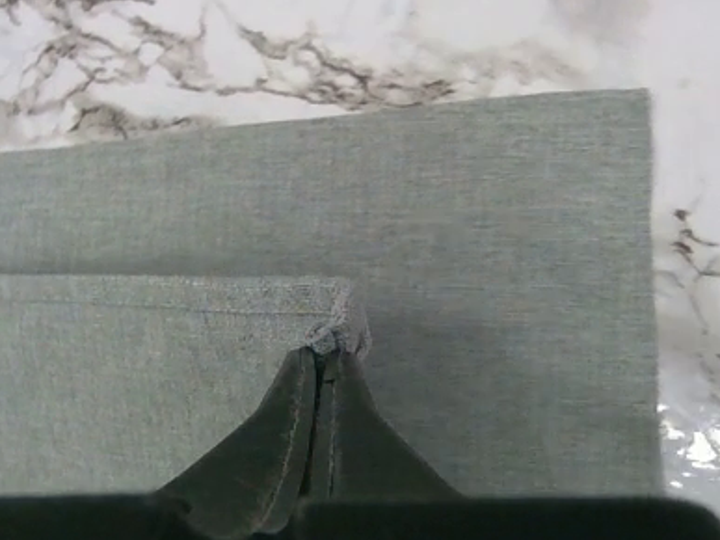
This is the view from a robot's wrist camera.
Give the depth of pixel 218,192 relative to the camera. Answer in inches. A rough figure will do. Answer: The depth is 10 inches.
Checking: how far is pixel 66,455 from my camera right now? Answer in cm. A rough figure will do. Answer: It's about 27 centimeters away.
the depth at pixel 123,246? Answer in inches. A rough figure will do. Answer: It's about 11 inches away.
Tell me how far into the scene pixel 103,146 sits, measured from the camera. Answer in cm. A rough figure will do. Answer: Pixel 103,146 sits about 28 centimeters away.
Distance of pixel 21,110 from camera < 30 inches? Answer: Yes.
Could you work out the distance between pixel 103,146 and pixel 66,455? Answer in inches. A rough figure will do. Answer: 5 inches
